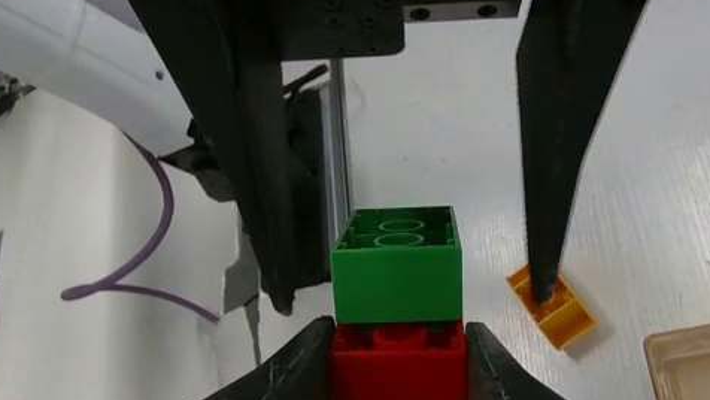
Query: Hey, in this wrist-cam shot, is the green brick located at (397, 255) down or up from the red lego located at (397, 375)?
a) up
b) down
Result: a)
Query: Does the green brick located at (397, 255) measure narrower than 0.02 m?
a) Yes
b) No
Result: b)
